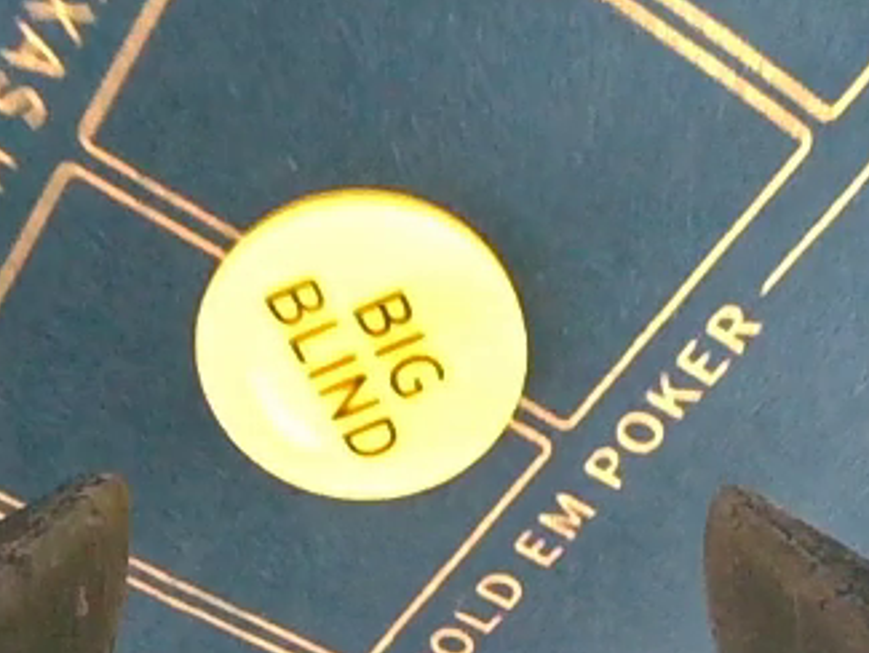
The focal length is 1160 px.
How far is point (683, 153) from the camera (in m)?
0.169
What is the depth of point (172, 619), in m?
0.208
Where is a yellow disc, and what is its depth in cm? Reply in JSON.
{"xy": [359, 314], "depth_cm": 17.4}
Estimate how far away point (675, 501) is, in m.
0.198
